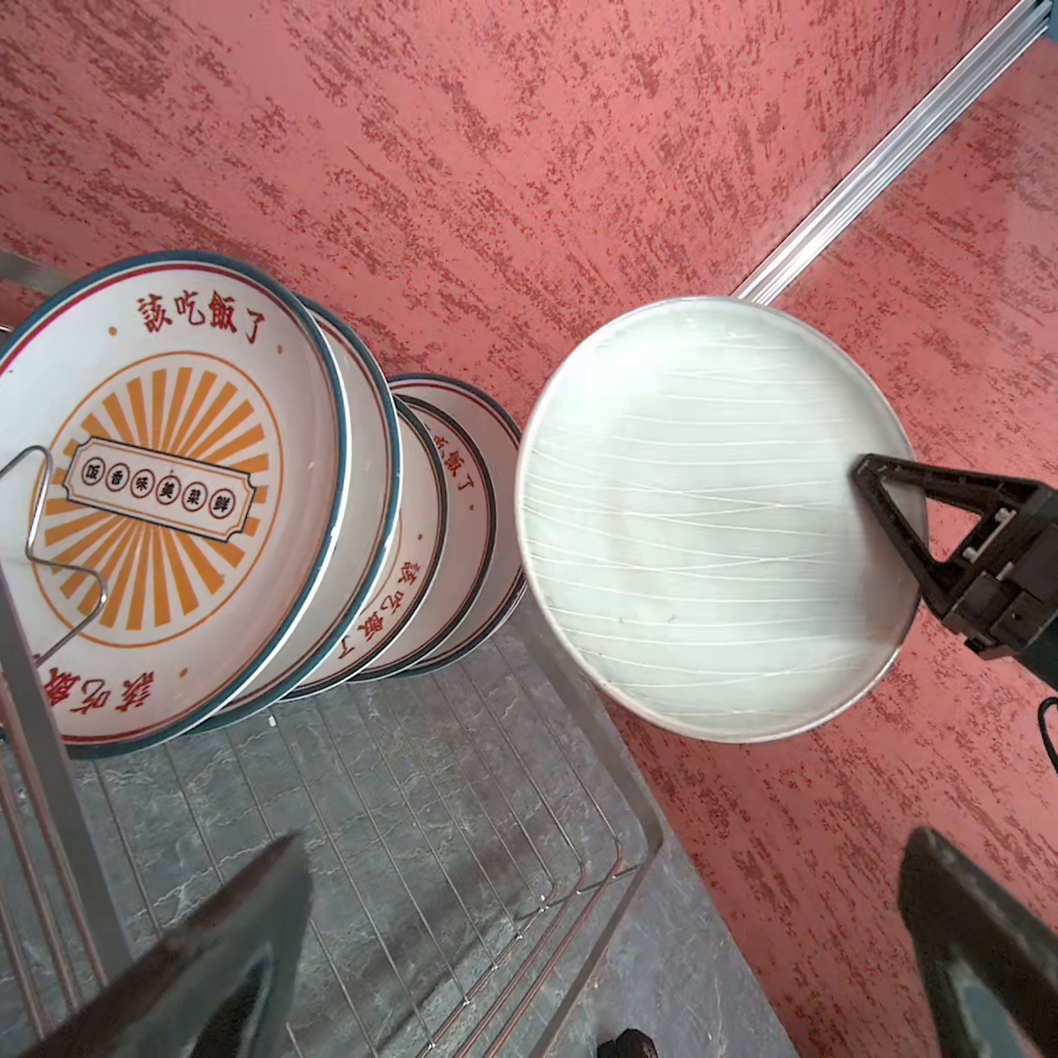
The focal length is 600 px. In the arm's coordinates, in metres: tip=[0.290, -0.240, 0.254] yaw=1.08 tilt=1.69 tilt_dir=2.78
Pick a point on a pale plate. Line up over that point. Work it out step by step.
Pale plate: pixel (726, 589)
Going straight down, the gripper lands: below the image
Gap right in the image ~ 0.071 m
Gap up in the image ~ 0.201 m
Image right, in the arm's axes = (cos(yaw), sin(yaw)) = (cos(1.08), sin(1.08)) = (0.471, 0.882)
Image up, in the arm's axes = (-sin(yaw), cos(yaw)) = (-0.882, 0.471)
Move = gap right * image right + gap up * image up = 0.071 * (0.471, 0.882) + 0.201 * (-0.882, 0.471) = (-0.144, 0.157) m
New position = tip + move = (0.290, -0.240) + (-0.144, 0.157) = (0.146, -0.083) m
Length of the move = sqrt((-0.144)**2 + 0.157**2) = 0.213 m
Lined up before moving (within 0.02 m)? 0.213 >= 0.02, so no
